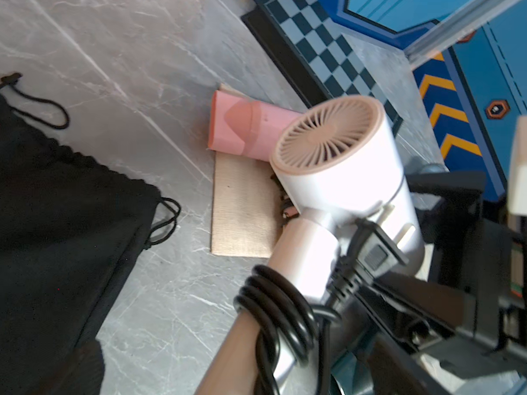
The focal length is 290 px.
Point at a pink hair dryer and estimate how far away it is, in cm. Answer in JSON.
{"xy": [250, 131], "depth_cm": 33.2}
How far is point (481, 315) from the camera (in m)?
0.142
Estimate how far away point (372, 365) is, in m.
0.100
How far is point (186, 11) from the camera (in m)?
0.406
